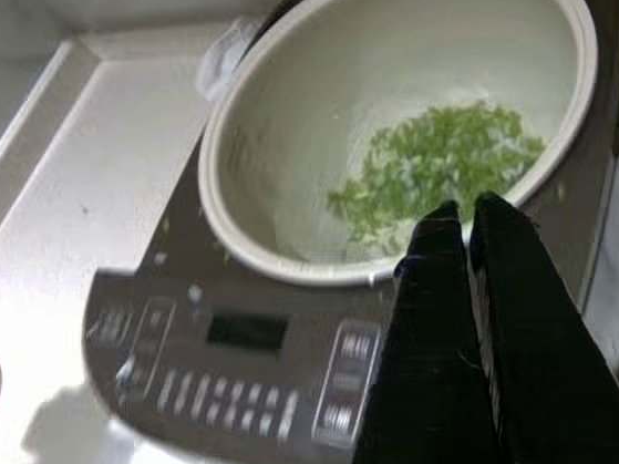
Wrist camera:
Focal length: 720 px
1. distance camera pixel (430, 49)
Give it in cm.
48.2 centimetres
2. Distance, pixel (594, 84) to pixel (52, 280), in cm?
59.8 centimetres
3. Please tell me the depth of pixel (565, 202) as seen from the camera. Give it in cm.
31.1 centimetres
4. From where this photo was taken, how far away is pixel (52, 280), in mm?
762 millimetres
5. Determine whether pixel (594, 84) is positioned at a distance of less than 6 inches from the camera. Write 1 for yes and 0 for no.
0
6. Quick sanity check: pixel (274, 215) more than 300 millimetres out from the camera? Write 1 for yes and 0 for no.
1
